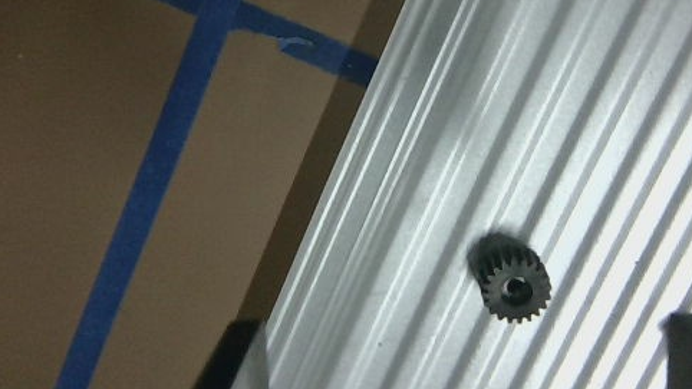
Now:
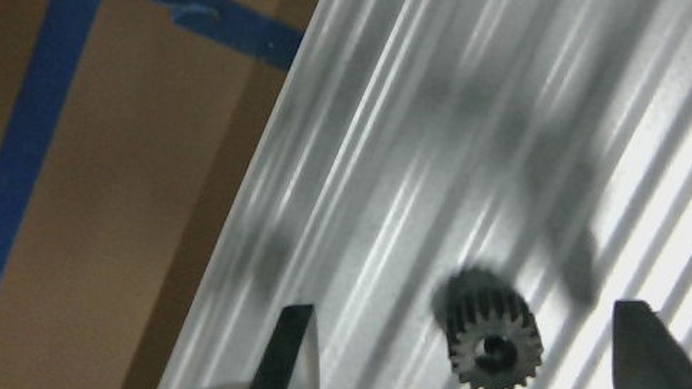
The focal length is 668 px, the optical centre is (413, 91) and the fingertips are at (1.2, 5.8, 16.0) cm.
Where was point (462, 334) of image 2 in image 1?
[491, 276]
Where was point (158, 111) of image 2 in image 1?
[267, 115]
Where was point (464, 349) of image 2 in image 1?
[493, 288]
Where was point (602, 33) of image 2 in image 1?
[591, 54]
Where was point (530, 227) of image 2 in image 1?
[540, 199]
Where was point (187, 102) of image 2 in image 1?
[288, 109]
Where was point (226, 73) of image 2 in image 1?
[316, 87]
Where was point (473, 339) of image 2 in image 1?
[499, 280]
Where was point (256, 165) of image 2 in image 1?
[341, 159]
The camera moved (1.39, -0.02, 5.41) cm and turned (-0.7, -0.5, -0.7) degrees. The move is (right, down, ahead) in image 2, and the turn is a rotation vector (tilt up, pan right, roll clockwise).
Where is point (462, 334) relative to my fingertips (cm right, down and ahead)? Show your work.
In image 1: (491, 276)
Lens distortion: small
Without the rotation = (491, 276) rotated by (0.7, 0.5, 0.7) degrees = (494, 268)
Parallax in y = 268 - 334 = -66 px
Pixels from centre = 268 - 91 = 177 px
Depth = (focal length · move down - pixels from centre · move ahead) / parallax = (668 · (-0.02) - 177 · 5.41) / (-66) = (-13.36 - 957.57) / (-66) = -970.93 / (-66) = 14.7 cm
Right of the camera = (x - centre x) · depth / focal length = (462 - 413) · 14.7 / 668 = 1.1 cm
Down from the camera = (y - centre y) · depth / focal length = (334 - 91) · 14.7 / 668 = 5.3 cm
From the fingertips = (right, down, depth) - fingertips = (1.1, 5.3, 14.7) - (1.2, 5.8, 16.0) = (-0.1, -0.5, -1.3) cm
Between the fingers? yes
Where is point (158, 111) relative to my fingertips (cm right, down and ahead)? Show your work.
In image 1: (267, 115)
Lens distortion: small
Without the rotation = (267, 115) rotated by (0.7, 0.5, 0.7) degrees = (273, 105)
Parallax in x = 273 - 158 = 115 px
Pixels from centre = 273 - 413 = -140 px
Depth = (focal length · move right - pixels from centre · move ahead) / parallax = (668 · 1.39 - (-140) · 5.41) / 115 = (928.52 - (-757.4)) / 115 = 1685.92 / 115 = 14.7 cm
Right of the camera = (x - centre x) · depth / focal length = (158 - 413) · 14.7 / 668 = -5.6 cm
Down from the camera = (y - centre y) · depth / focal length = (111 - 91) · 14.7 / 668 = 0.4 cm
From the fingertips = (right, down, depth) - fingertips = (-5.6, 0.4, 14.7) - (1.2, 5.8, 16.0) = (-6.8, -5.4, -1.3) cm
Between the fingers? no
